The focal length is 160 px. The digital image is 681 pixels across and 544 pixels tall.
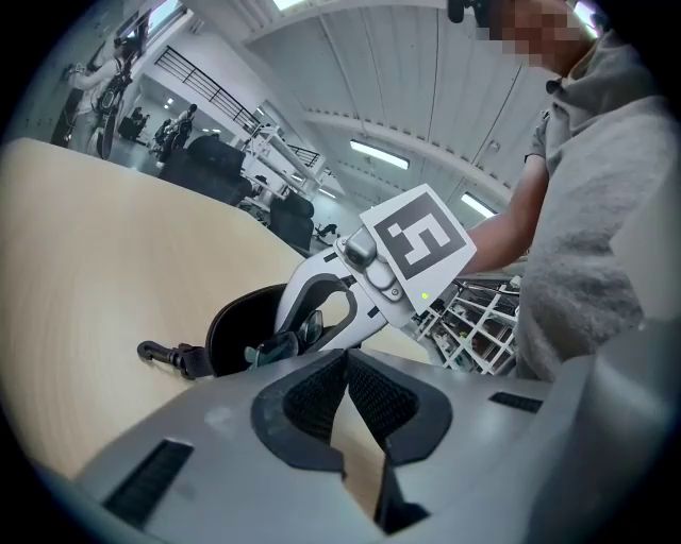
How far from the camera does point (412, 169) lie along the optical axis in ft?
8.829

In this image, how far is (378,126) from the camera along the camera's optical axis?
2.065 m

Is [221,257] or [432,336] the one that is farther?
[432,336]

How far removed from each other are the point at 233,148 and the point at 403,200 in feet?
3.415

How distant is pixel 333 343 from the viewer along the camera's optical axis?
0.146 m

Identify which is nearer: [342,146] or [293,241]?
[293,241]

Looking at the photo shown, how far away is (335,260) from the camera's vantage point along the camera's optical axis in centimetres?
16.3

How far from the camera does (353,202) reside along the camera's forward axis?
4.790 m

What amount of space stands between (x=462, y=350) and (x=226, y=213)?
400.2 centimetres

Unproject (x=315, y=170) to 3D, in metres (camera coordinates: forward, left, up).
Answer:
(3.970, 0.793, 2.776)

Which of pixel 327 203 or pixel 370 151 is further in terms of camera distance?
pixel 327 203

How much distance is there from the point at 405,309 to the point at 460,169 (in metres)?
2.705

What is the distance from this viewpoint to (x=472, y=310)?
3.238 m

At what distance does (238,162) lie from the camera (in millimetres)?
671

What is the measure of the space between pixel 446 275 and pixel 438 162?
108.62 inches

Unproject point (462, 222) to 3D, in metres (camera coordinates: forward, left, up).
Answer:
(3.212, -2.774, 1.147)

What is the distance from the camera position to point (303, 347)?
15.2 cm
